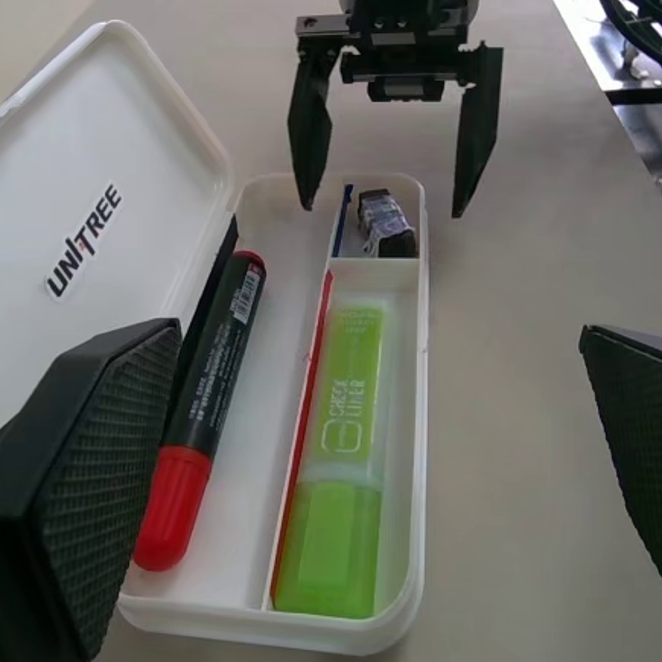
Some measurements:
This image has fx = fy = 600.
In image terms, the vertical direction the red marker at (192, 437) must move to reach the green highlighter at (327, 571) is down.
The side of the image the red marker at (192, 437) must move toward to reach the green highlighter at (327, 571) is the right.
